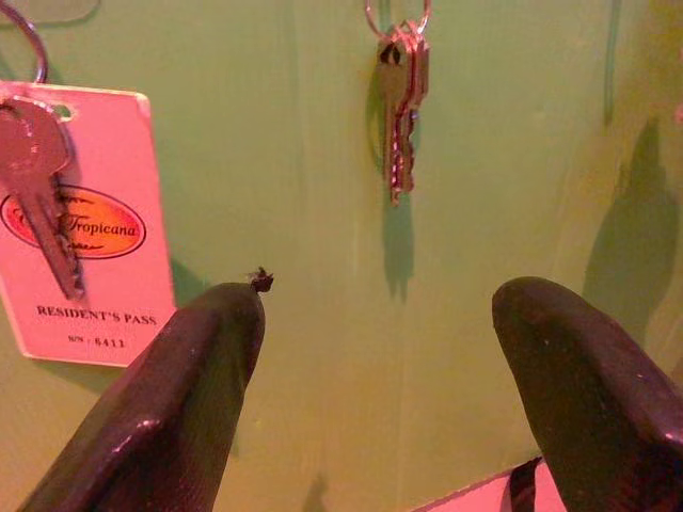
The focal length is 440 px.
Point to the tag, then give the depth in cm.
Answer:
[86,224], 11.4 cm

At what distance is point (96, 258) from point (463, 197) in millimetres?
132

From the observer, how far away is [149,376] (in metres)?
0.062

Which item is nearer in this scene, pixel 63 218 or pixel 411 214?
pixel 63 218

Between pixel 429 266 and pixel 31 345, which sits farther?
pixel 429 266

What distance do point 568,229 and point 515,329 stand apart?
0.141 metres

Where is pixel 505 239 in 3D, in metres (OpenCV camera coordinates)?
(0.072, -0.006, 0.195)

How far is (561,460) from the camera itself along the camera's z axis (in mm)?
76

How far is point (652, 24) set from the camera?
17.3cm

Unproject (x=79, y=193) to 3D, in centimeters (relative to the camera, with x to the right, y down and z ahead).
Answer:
(-6.8, -1.5, 11.1)

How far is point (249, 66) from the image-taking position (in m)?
0.126

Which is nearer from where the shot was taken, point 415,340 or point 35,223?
point 35,223

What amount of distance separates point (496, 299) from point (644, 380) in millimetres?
41

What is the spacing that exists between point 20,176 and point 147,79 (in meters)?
0.040

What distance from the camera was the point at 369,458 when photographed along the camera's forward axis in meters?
0.233

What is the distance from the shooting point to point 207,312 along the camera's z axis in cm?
7.7

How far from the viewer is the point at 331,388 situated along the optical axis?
0.649 ft

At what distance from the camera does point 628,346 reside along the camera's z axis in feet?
0.222
